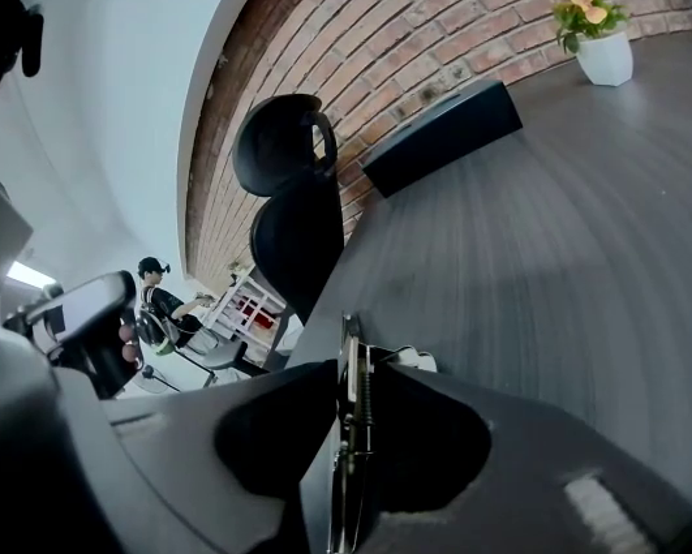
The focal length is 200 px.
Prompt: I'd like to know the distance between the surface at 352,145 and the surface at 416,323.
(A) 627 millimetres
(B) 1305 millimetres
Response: A

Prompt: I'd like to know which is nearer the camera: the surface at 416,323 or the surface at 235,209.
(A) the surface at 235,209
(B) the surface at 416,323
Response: B

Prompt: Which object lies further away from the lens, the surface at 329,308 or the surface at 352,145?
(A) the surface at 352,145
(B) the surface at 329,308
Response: A

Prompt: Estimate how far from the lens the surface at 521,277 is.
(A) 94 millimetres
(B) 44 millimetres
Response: A

